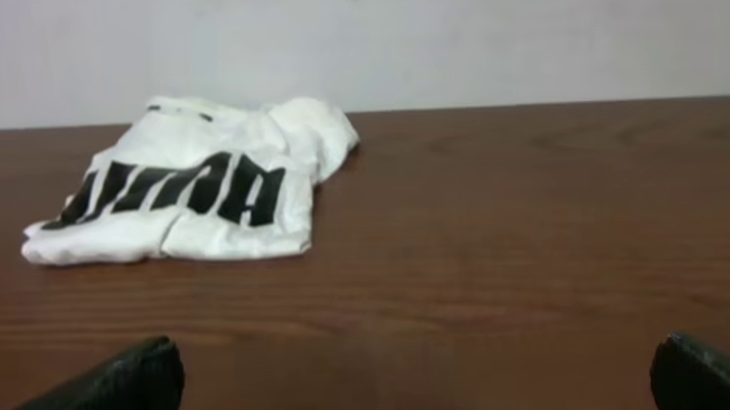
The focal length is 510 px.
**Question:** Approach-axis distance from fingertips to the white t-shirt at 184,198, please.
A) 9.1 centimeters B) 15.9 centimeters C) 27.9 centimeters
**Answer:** C)

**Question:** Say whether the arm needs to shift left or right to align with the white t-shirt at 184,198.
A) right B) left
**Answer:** B)

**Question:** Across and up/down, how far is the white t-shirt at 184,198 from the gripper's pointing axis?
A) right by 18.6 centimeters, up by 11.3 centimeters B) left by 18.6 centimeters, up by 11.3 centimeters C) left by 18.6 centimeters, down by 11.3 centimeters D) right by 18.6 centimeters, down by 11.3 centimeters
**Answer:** C)

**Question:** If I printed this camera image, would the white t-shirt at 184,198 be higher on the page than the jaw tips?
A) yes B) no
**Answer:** A)

